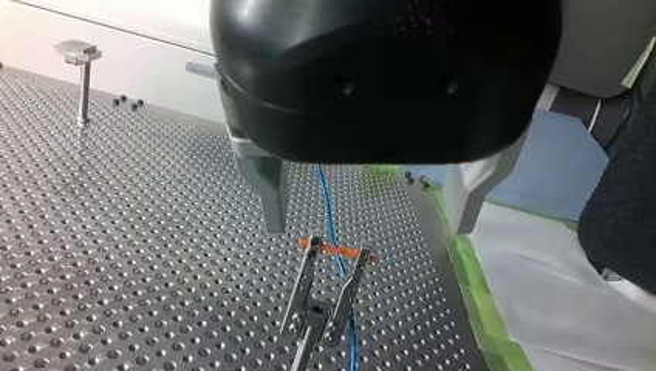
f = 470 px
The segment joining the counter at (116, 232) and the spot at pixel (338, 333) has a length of 0.31 metres.
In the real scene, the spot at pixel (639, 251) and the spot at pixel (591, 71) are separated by 0.65 metres, point to point.
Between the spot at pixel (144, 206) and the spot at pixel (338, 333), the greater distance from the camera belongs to the spot at pixel (144, 206).
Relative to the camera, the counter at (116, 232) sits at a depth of 0.47 metres.
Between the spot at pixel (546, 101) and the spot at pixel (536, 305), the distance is 1.12 metres.
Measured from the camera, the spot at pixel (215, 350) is 0.37 metres away.
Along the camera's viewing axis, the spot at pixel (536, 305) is 0.58 metres out.
